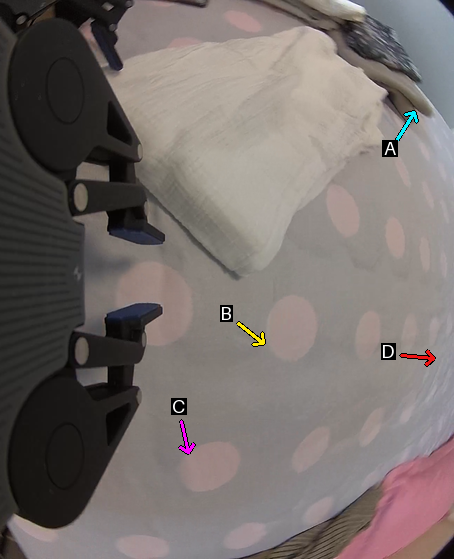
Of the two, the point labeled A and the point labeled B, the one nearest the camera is the point labeled B.
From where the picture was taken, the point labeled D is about 18 inches away.
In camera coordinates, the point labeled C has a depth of 9 inches.
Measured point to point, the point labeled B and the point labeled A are 28 inches apart.
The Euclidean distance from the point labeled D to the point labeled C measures 24 inches.
